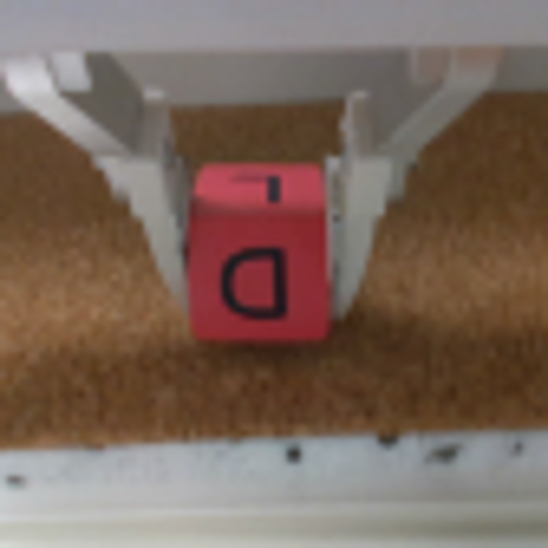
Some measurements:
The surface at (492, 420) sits 6.4 inches from the camera.
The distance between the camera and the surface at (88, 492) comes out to 6.5 inches.
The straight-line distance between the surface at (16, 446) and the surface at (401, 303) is 4.5 inches.
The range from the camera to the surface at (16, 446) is 6.5 inches.
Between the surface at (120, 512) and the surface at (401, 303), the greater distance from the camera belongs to the surface at (401, 303).
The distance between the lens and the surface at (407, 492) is 6.3 inches.
